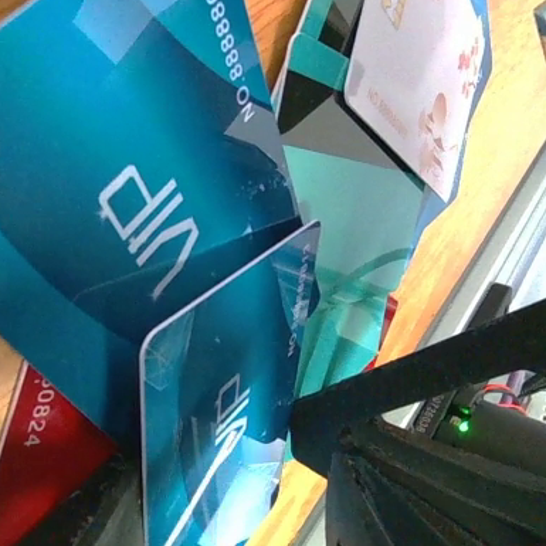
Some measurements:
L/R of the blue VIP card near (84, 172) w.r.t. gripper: left
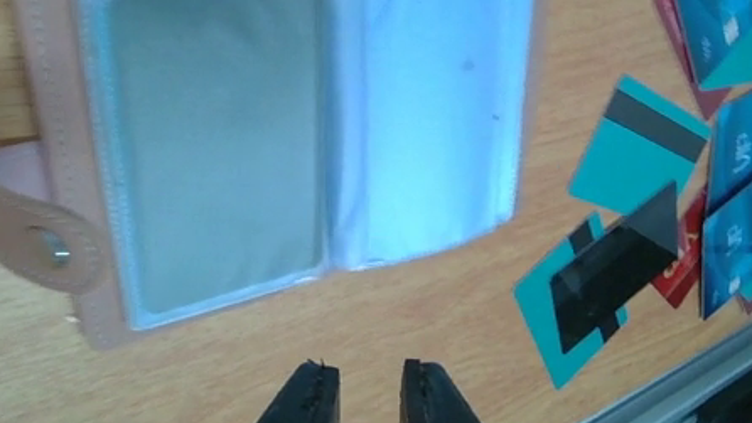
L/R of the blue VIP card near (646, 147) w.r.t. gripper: right
